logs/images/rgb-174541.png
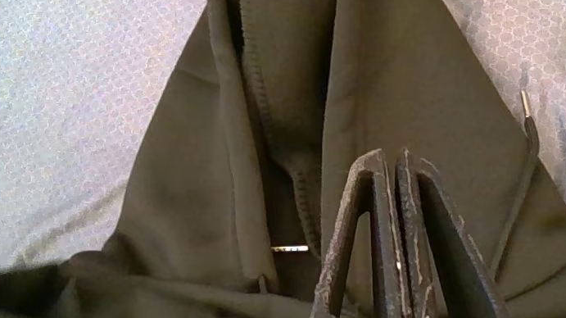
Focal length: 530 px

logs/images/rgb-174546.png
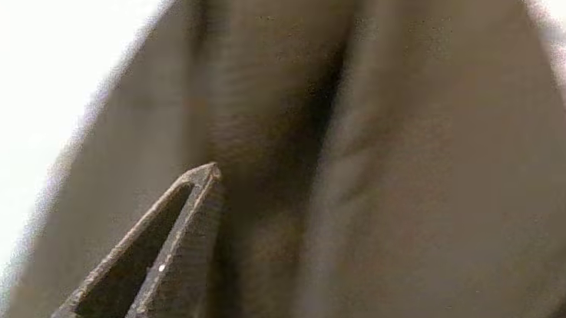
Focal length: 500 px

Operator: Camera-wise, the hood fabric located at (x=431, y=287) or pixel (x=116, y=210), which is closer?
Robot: The hood fabric located at (x=431, y=287), I think.
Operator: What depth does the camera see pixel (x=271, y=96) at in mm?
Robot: I'd estimate 191 mm.
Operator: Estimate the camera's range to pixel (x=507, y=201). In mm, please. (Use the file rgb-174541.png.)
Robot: I'd estimate 235 mm.
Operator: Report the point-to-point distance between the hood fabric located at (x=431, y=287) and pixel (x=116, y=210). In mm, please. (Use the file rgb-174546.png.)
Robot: My estimate is 127 mm.
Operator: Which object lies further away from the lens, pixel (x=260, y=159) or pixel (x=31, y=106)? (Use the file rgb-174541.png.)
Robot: Probably pixel (x=31, y=106).
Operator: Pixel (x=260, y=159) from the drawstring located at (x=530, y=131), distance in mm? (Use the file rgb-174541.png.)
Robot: I get 142 mm.
